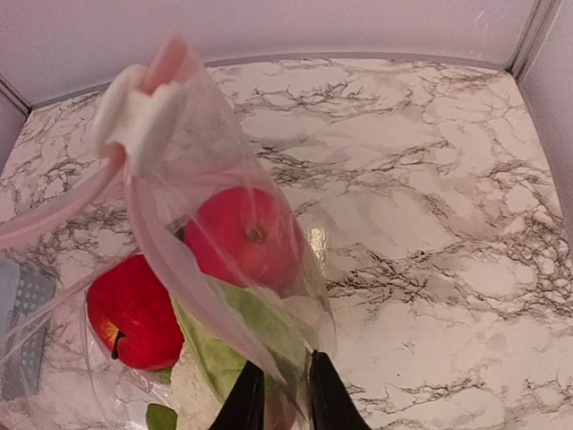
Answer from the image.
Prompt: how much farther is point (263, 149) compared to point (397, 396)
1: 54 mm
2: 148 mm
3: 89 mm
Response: 2

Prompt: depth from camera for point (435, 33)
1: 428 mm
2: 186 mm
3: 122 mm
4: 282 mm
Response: 1

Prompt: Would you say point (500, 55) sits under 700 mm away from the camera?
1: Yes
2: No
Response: 1

